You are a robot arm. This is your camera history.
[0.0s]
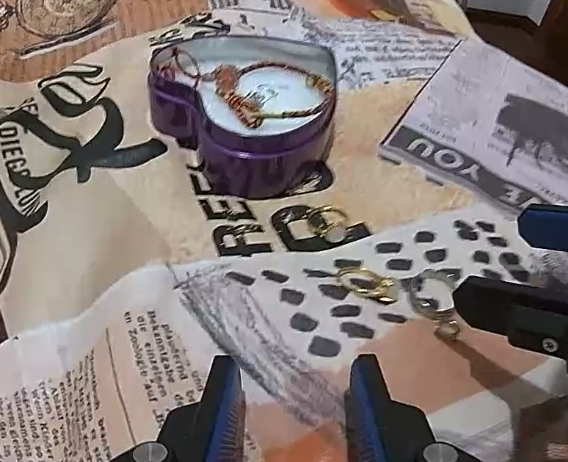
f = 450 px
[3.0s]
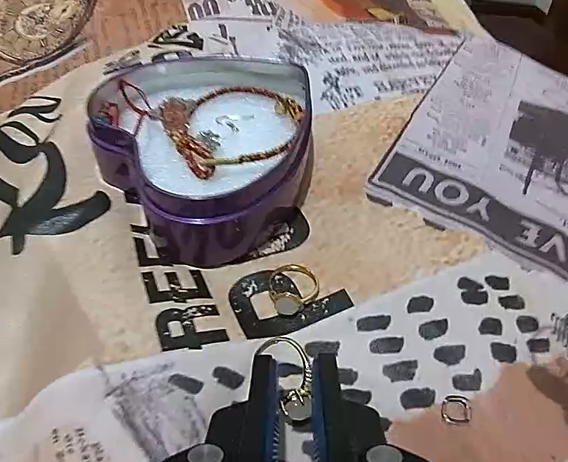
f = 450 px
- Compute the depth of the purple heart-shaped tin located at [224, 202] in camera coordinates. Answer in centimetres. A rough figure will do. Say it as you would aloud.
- fifteen centimetres
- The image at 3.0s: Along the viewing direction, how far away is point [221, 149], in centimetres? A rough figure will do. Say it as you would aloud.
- eighteen centimetres
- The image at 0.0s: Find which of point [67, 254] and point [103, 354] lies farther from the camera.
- point [67, 254]
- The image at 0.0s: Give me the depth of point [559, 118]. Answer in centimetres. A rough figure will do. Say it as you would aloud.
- twenty-eight centimetres
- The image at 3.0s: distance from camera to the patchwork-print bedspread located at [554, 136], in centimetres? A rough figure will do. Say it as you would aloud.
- twenty-three centimetres
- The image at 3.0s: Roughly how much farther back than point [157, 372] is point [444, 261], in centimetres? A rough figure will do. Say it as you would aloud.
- four centimetres
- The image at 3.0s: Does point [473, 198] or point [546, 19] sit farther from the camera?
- point [546, 19]
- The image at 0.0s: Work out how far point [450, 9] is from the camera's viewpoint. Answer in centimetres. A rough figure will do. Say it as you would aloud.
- sixty-one centimetres
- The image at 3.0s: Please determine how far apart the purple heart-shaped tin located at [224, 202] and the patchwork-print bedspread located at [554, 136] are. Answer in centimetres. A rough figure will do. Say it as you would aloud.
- twenty centimetres
